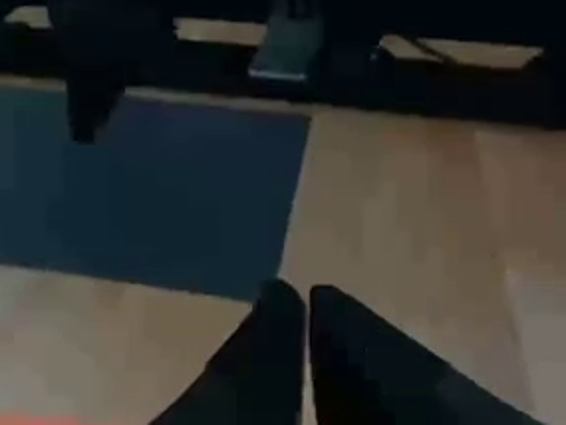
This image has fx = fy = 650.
Operator: Is it point [300, 132] or point [84, 342] that's closer to the camera? Answer in a sentence.
Robot: It's point [84, 342].
Operator: Which sits in front relative to the camera, point [535, 310] or point [352, 80]? Tell me briefly.
Robot: Point [535, 310], it seems.
Operator: Estimate the distance from the camera to point [547, 277]. Answer in a sentence.
Robot: It's 16.3in away.
Operator: What's the straight distance from point [191, 201] over to point [535, 310]? Tell me briefly.
Robot: About 9.2in.
